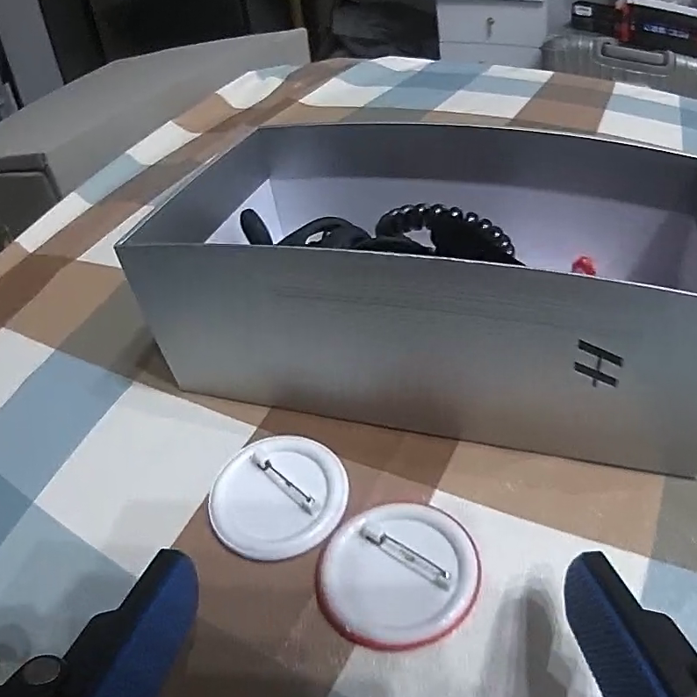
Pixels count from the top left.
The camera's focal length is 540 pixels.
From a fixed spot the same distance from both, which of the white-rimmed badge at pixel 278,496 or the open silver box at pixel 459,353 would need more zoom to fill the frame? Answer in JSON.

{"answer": "the white-rimmed badge"}

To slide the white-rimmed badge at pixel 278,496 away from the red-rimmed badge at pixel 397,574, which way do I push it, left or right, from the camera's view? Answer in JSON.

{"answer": "left"}

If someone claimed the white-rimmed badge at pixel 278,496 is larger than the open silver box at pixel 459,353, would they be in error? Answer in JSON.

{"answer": "yes"}

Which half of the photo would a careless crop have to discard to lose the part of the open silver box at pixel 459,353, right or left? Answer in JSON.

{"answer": "right"}

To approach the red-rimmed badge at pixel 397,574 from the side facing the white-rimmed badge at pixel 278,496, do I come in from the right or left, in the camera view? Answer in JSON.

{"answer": "left"}

